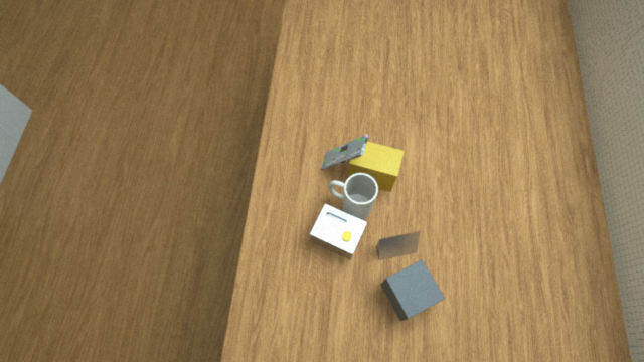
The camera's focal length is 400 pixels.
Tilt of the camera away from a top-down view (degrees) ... 22
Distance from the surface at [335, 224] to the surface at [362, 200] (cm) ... 11
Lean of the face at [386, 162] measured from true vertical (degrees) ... 90
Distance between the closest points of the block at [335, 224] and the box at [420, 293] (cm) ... 8
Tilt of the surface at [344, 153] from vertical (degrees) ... 33
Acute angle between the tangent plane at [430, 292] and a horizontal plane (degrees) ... 0
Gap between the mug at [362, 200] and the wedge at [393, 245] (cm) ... 6
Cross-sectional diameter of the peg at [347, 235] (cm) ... 2
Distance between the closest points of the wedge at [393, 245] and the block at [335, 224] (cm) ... 4
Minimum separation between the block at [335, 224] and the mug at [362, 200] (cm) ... 1
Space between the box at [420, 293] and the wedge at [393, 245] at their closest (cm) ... 3
